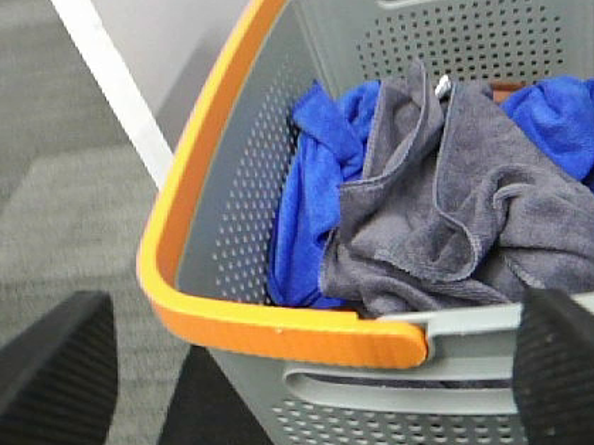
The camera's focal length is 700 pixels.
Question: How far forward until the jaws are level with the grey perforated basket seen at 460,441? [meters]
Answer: 0.160 m

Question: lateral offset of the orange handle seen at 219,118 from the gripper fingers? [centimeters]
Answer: left 5.5 cm

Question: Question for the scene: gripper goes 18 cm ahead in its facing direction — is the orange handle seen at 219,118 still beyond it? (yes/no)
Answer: yes

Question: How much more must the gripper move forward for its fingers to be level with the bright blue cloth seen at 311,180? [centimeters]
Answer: 36.1 cm

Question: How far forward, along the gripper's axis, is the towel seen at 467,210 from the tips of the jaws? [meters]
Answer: 0.259 m

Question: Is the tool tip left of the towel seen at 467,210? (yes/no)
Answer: yes

